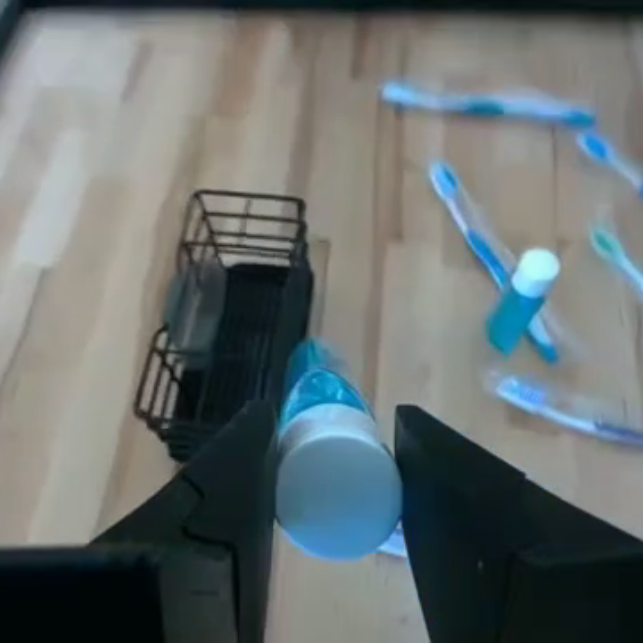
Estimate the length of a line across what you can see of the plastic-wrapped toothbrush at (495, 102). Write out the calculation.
Actual size ≈ 18.3 cm
Endpoints: (380, 89), (592, 113)
Size in the image = √((592 - 380)² + (113 - 89)²) = 213 px
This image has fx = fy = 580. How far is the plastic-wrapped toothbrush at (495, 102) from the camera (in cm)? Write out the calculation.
Distance = focal length · actual size / size in the image = 580 · 18.3 / 213 = 49.8 cm
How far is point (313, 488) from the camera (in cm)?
9.2
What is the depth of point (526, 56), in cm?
54.1
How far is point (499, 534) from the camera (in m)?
0.062
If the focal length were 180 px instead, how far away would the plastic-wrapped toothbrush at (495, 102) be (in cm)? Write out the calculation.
Distance = focal length · actual size / size in the image = 180 · 18.3 / 213 = 15.5 cm
